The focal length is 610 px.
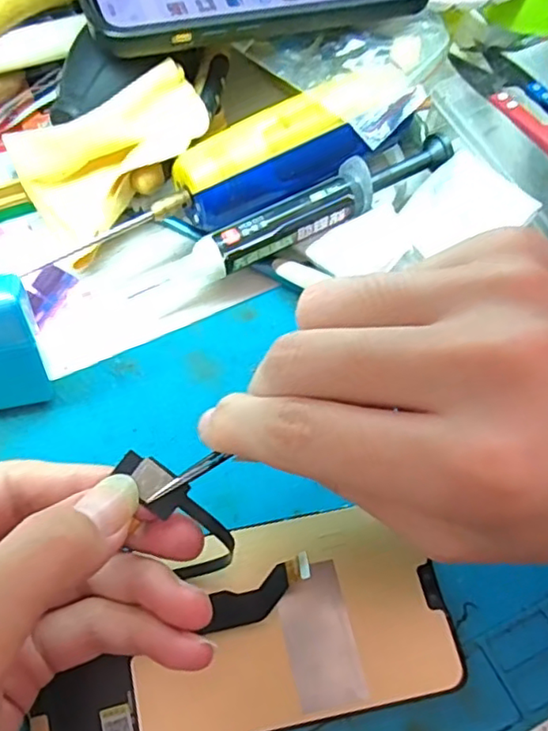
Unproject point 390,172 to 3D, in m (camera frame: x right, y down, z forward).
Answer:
(0.050, -0.084, 0.287)

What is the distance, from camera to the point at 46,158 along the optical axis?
26.1 centimetres

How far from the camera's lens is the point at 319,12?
0.270 metres

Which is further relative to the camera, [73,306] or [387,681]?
[73,306]

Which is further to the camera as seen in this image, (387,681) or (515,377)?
(387,681)

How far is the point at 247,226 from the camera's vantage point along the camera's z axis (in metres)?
0.260

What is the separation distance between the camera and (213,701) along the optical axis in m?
0.199

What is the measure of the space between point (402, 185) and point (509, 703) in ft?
0.743

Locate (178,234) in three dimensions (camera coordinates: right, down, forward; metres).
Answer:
(-0.045, -0.059, 0.288)

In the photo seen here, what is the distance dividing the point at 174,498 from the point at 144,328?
0.104 m

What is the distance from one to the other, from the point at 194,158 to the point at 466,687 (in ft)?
0.746

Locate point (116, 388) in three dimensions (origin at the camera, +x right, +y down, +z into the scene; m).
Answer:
(-0.067, 0.010, 0.251)

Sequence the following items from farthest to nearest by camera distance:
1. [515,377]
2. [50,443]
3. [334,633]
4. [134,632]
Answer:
1. [50,443]
2. [334,633]
3. [134,632]
4. [515,377]

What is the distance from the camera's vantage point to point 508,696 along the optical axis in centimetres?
21.0

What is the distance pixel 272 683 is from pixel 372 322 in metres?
0.131

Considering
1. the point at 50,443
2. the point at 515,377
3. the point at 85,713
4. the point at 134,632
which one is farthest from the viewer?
the point at 50,443

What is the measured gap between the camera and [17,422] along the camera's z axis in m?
0.240

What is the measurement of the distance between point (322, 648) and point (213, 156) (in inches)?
7.71

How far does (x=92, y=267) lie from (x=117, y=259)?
0.012 meters

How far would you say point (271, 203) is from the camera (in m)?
0.270

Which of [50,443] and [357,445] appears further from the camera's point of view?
[50,443]

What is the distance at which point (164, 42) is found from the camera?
0.829ft

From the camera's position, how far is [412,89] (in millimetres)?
285
